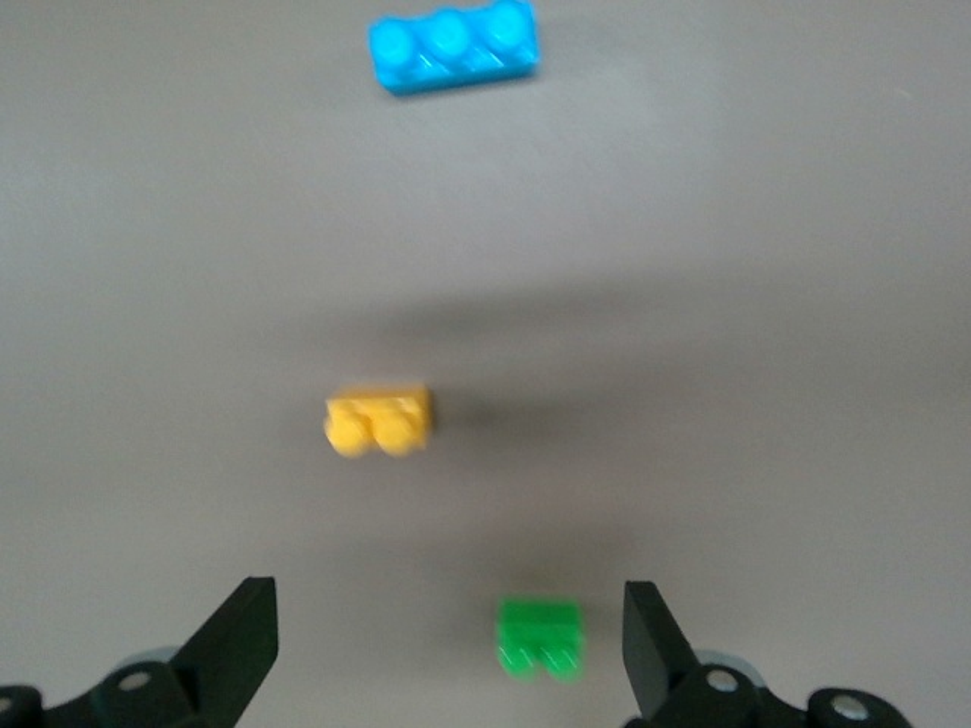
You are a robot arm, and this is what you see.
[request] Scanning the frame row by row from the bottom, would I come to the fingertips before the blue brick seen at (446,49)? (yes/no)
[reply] Yes.
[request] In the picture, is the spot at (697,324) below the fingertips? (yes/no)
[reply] No.
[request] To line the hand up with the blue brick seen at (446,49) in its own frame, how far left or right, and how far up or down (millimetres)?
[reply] 14 millimetres left and 224 millimetres up.
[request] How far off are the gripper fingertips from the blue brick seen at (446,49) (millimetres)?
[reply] Approx. 286 millimetres.
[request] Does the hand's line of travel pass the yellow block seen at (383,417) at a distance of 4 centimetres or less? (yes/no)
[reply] No.
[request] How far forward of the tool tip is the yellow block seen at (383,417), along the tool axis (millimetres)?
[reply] Approx. 233 millimetres.
